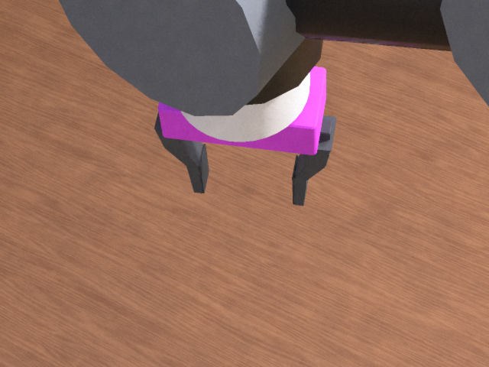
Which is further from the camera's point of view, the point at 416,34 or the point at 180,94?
the point at 180,94

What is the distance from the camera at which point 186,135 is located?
67.9cm

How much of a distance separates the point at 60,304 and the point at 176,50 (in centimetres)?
166.5

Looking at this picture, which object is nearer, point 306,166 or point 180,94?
point 180,94

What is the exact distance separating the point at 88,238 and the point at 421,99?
62.9 centimetres

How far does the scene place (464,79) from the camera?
238.4 centimetres

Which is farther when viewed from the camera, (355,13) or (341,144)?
(341,144)

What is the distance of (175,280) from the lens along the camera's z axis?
2173 mm

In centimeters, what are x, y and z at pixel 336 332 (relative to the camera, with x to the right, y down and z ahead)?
(14.1, 22.8, 206.4)

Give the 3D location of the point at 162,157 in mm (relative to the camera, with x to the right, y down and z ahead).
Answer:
(-144, -46, 2359)

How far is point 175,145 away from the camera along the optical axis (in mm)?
707

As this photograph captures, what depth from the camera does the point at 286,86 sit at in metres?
0.61

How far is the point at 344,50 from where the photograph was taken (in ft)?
8.12

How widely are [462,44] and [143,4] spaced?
5.23 inches

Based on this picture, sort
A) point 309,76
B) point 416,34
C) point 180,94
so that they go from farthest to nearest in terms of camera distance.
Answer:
point 309,76
point 180,94
point 416,34

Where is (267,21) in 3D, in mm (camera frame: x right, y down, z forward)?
(9, -62, 517)

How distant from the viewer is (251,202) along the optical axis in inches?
89.01

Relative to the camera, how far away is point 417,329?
6.717 ft

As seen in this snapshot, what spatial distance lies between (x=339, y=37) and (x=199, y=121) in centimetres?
12.6

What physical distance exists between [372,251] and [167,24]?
164.6 centimetres

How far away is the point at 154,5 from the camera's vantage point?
0.54 m

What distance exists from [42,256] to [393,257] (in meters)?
0.58

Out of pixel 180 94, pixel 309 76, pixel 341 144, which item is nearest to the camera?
pixel 180 94
